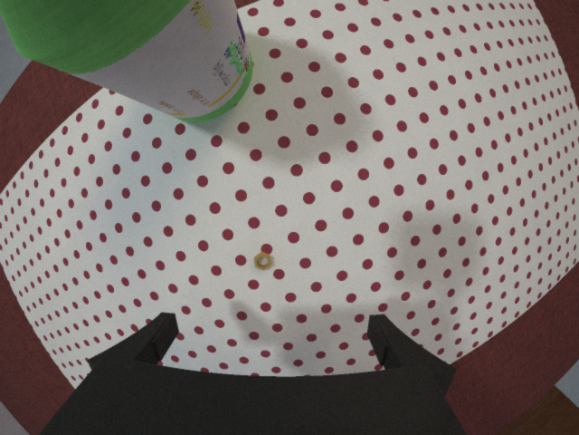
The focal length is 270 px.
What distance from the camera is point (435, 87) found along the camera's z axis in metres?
0.147

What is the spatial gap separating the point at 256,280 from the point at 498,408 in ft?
1.194

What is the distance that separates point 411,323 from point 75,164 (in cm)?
28.1

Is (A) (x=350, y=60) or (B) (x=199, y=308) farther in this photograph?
(B) (x=199, y=308)

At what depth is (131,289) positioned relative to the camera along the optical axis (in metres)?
0.170

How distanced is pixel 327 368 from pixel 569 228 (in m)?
0.281

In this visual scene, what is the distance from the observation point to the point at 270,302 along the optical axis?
0.172 meters

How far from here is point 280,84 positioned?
0.148 metres

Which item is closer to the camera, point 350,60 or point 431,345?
point 350,60

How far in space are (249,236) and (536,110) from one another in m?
0.261

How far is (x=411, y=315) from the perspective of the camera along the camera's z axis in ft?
0.576

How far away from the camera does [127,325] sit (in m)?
0.176

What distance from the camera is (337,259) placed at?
16.7cm

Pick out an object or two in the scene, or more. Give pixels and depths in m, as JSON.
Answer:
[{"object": "nut", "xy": [262, 265], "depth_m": 0.165}, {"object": "bottle", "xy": [141, 49], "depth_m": 0.054}]

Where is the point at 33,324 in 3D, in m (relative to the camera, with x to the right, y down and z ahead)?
(-0.283, 0.118, 0.180)

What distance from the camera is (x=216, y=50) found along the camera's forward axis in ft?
0.274

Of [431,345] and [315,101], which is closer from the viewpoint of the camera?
[315,101]

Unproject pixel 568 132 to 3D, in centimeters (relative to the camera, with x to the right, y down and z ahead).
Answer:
(27.6, -8.4, 15.0)
